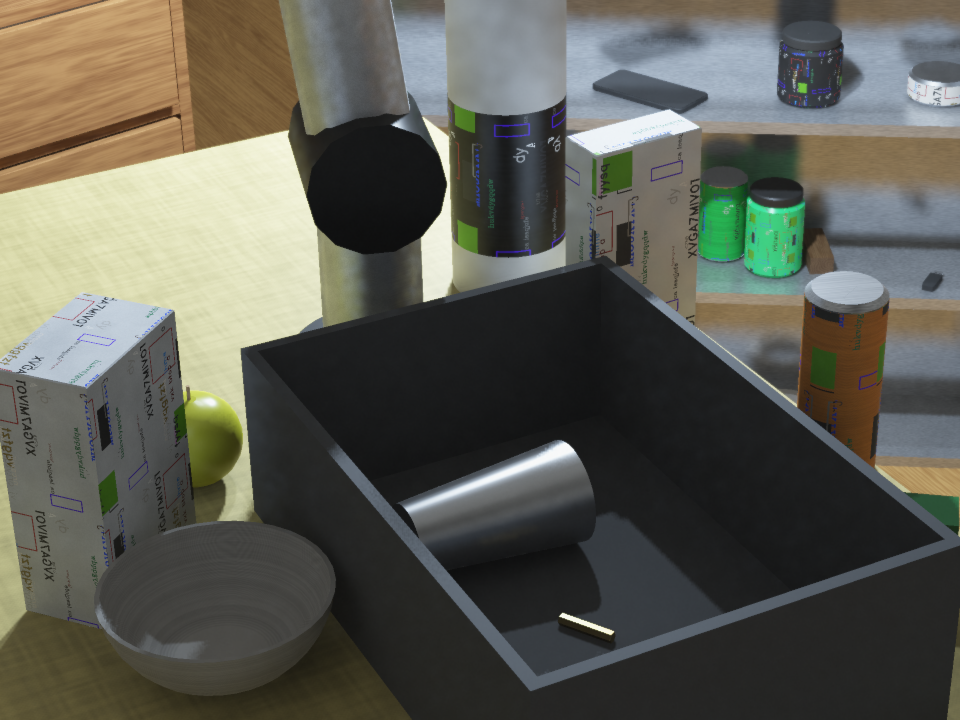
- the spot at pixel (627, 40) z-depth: 2.92 m.
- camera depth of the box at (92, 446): 1.19 m.
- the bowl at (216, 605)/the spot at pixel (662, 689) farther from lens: The bowl at (216, 605).
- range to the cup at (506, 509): 1.27 m.
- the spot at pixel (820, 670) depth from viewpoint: 1.10 m.
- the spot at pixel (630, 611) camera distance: 1.26 m.
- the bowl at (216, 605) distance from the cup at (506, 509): 0.18 m.
